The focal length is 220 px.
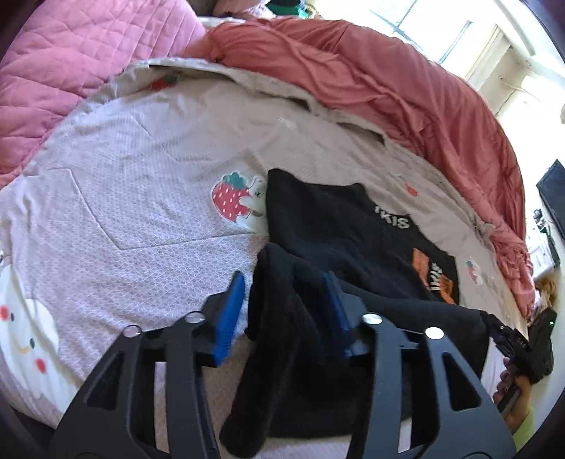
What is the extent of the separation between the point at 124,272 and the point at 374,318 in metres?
0.18

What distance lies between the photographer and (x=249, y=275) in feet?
0.63

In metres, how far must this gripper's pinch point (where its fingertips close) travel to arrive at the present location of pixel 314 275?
0.03

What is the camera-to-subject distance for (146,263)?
0.16 metres

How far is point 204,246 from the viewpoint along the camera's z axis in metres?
0.19

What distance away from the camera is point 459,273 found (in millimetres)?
365

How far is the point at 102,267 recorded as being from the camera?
5.31 inches

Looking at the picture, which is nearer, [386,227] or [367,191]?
[386,227]

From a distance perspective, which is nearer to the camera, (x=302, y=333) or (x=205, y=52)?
(x=302, y=333)

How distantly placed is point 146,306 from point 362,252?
0.23 metres

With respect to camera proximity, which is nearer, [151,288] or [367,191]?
[151,288]

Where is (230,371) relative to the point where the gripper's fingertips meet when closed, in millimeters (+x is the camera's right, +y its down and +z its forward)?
(-39, 77, 5)

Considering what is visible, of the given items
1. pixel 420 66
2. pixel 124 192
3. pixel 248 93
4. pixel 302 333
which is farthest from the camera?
pixel 420 66

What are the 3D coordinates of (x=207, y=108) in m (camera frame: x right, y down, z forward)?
(-0.127, -0.198, 0.315)

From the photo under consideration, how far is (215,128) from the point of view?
296 mm

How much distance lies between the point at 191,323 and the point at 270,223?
0.16m

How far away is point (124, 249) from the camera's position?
154mm

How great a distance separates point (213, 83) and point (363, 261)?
39.5 cm

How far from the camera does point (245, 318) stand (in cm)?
16.4

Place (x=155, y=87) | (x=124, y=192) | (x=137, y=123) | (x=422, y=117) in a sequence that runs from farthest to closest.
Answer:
1. (x=422, y=117)
2. (x=155, y=87)
3. (x=137, y=123)
4. (x=124, y=192)

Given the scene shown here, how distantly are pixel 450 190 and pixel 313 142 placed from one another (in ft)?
1.69

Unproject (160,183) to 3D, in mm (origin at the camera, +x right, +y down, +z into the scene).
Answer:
(-134, -46, 210)

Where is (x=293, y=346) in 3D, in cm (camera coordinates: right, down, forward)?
(0.8, 8.1, 13.0)

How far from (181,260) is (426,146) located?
0.76 m

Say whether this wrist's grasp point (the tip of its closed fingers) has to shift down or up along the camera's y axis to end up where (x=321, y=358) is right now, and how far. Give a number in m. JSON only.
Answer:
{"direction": "down", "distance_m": 0.062}

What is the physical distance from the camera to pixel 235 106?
350 mm

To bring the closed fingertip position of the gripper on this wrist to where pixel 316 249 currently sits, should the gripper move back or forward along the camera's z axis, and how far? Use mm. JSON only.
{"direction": "forward", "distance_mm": 83}
